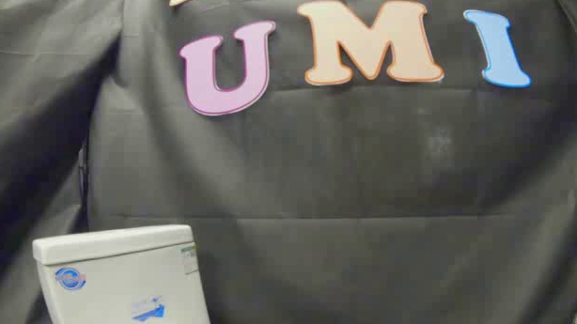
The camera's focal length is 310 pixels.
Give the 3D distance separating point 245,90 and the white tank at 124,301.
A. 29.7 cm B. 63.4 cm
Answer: B. 63.4 cm
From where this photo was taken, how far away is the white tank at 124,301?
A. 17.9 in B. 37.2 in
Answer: A. 17.9 in
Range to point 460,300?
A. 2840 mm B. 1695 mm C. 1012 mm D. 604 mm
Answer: D. 604 mm
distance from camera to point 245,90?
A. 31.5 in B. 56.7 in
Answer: A. 31.5 in
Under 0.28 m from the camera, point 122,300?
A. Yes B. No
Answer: B. No
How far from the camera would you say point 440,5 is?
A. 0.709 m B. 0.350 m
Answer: A. 0.709 m
